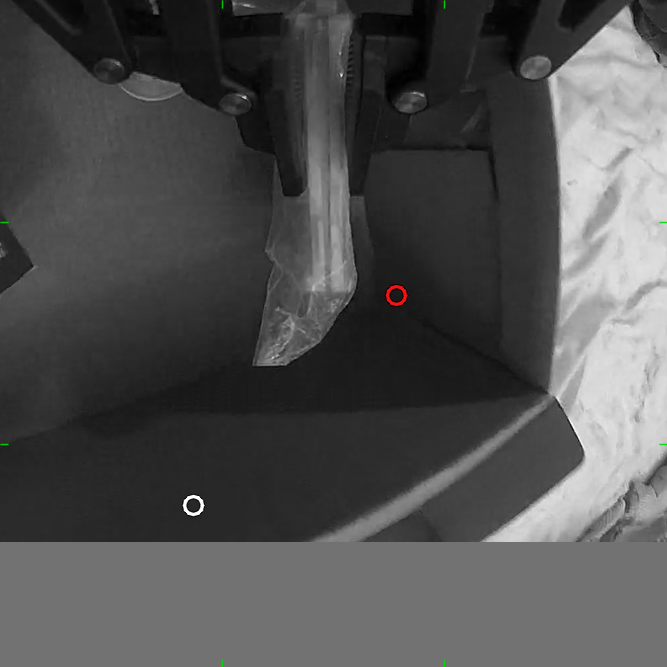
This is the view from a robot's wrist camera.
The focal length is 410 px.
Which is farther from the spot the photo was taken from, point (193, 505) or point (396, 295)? point (396, 295)
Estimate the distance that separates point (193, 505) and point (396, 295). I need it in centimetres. ~12.4 centimetres
